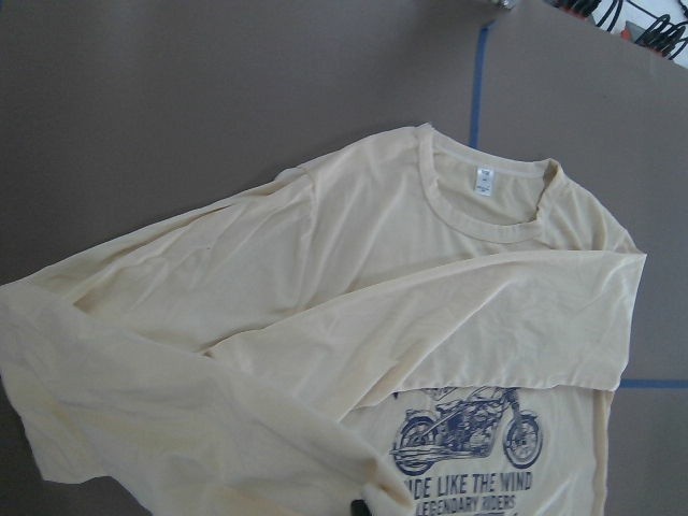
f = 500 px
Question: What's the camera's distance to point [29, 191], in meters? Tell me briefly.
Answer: Point [29, 191] has a depth from the camera of 0.322 meters.

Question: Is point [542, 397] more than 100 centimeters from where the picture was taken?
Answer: no

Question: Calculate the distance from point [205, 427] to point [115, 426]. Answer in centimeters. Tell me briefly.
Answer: Straight-line distance, point [205, 427] to point [115, 426]: 5.6 centimeters.

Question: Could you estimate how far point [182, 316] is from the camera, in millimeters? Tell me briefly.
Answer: Point [182, 316] sits 355 millimeters from the camera.

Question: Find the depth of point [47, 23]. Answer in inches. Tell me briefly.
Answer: Measured from the camera, point [47, 23] is 13.1 inches away.

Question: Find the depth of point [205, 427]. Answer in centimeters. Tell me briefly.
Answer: Point [205, 427] appears at a camera distance of 28.2 centimeters.

